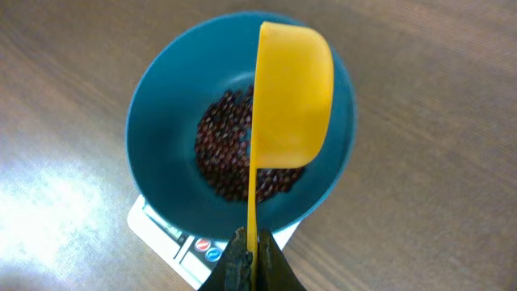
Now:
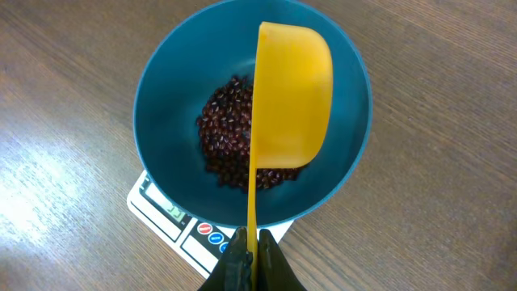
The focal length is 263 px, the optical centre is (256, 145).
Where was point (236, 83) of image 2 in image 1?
[229, 98]
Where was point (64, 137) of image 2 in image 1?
[72, 158]
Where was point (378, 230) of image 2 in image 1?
[382, 243]
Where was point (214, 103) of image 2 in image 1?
[208, 118]
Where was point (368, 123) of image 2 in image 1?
[353, 130]
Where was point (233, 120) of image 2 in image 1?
[227, 135]
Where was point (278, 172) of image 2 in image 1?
[271, 184]
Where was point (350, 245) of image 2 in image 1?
[352, 259]
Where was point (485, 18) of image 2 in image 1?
[482, 19]
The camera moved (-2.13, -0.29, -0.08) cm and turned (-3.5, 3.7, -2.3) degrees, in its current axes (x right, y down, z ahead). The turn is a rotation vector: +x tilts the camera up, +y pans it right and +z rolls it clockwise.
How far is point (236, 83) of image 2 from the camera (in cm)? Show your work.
Match in image 1: (229, 98)
Lens distortion: small
With the camera's turn undone = (229, 98) rotated by (3.5, -3.7, 2.3) degrees = (214, 79)
Shift in x = 214 - 236 = -22 px
Pixels from centre = 214 - 256 = -42 px
Depth = (focal length · move right - pixels from centre · move ahead) / shift = (263 · (-2.13) - (-42) · (-0.08)) / (-22) = (-560.19 - 3.36) / (-22) = -563.55 / (-22) = 25.6 cm
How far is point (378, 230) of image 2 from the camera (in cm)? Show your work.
Match in image 1: (382, 243)
Lens distortion: small
With the camera's turn undone = (382, 243) rotated by (3.5, -3.7, 2.3) degrees = (356, 227)
Shift in x = 356 - 378 = -22 px
Pixels from centre = 356 - 256 = 100 px
Depth = (focal length · move right - pixels from centre · move ahead) / shift = (263 · (-2.13) - 100 · (-0.08)) / (-22) = (-560.19 - (-8)) / (-22) = -552.19 / (-22) = 25.1 cm
